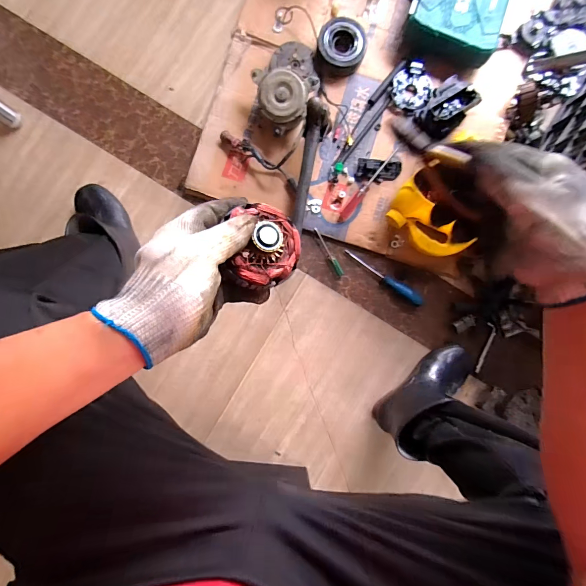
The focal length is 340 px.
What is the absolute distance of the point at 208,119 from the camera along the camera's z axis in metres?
0.74

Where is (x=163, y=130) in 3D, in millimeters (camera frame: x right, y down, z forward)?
(-289, -362, 754)

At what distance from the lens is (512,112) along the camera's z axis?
768 mm

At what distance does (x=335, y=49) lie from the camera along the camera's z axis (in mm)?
739

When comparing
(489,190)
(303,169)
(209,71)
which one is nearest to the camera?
(489,190)

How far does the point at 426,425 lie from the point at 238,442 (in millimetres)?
390

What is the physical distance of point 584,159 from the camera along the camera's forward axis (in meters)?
0.57

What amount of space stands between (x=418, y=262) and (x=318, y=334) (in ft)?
0.92

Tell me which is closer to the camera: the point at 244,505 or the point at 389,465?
the point at 244,505

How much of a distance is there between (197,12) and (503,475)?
3.449ft

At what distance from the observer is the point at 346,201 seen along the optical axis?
0.74m

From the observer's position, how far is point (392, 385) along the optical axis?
0.76m

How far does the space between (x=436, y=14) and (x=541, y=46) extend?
0.27 m

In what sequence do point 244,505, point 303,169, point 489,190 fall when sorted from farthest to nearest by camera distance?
point 303,169 > point 244,505 > point 489,190

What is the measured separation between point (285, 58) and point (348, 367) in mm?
692

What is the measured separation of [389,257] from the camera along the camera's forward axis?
0.77 m

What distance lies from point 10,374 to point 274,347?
0.56m

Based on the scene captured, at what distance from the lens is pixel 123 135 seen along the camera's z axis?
2.455 ft

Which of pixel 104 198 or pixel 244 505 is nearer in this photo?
pixel 244 505

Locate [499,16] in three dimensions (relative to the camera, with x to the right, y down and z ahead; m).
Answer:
(0.434, -0.581, 0.711)

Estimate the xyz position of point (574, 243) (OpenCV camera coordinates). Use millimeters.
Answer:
(189, -33, 228)

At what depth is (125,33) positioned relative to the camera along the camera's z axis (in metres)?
0.77
